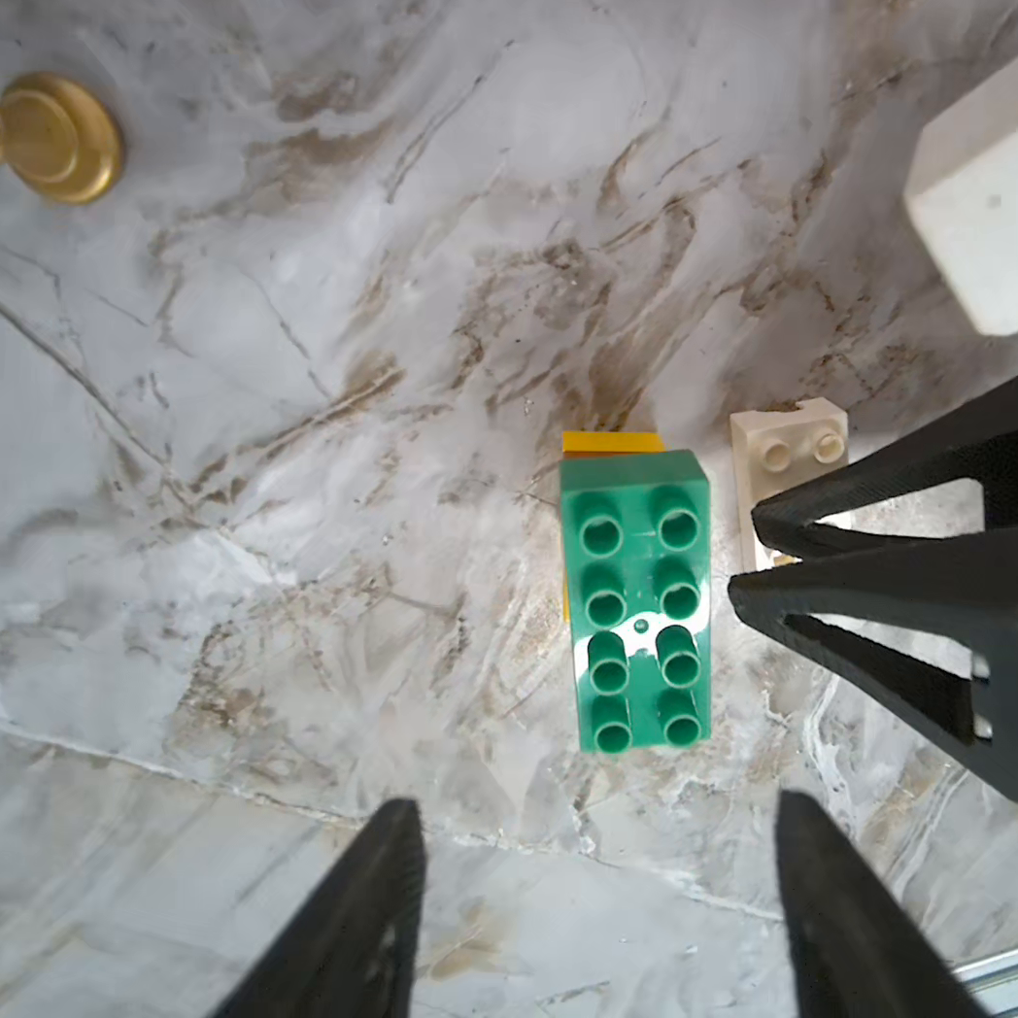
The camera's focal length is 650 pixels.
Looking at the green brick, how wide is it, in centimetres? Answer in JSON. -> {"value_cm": 3.3}
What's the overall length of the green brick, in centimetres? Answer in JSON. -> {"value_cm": 6.9}
